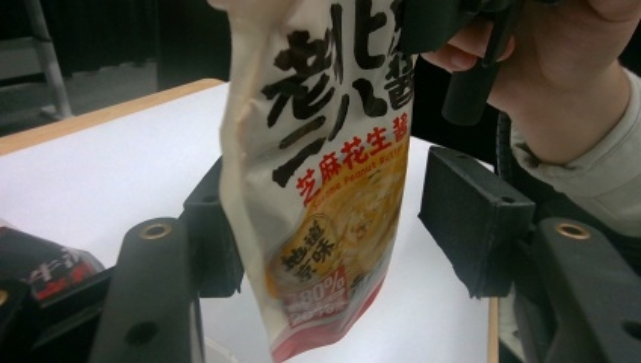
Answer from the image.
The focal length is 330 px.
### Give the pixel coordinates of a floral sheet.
I can't see the floral sheet here.

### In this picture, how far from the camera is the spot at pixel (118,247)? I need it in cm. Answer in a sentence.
The camera is separated from the spot at pixel (118,247) by 27.9 centimeters.

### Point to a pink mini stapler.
I don't see any pink mini stapler in this image.

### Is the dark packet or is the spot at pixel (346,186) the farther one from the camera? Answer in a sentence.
Of the dark packet and the spot at pixel (346,186), the one sitting further away is the dark packet.

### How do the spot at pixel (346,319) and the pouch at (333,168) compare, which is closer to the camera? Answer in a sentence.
Comparing how far the spot at pixel (346,319) and the pouch at (333,168) are from the camera, the nearer is the pouch at (333,168).

